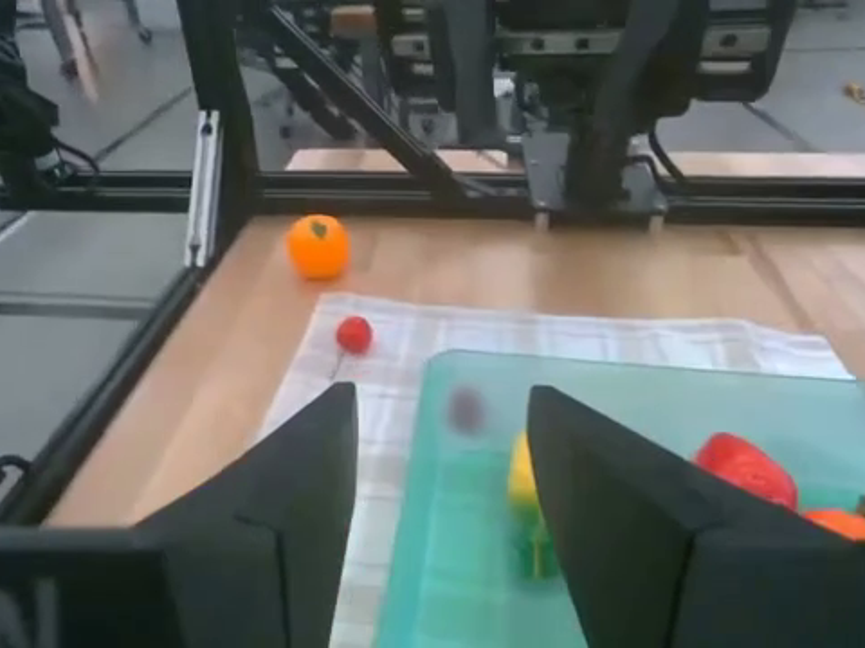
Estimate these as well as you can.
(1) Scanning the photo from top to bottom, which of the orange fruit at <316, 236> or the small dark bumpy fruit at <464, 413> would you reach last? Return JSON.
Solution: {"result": "the small dark bumpy fruit"}
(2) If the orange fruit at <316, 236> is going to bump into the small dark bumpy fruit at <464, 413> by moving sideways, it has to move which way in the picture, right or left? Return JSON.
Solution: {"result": "right"}
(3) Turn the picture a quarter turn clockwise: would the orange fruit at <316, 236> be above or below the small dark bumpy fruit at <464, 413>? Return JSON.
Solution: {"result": "above"}
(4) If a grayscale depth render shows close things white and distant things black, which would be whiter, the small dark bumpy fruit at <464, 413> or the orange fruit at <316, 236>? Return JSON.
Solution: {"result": "the small dark bumpy fruit"}
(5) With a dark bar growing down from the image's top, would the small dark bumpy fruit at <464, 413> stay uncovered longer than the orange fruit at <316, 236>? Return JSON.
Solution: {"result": "yes"}
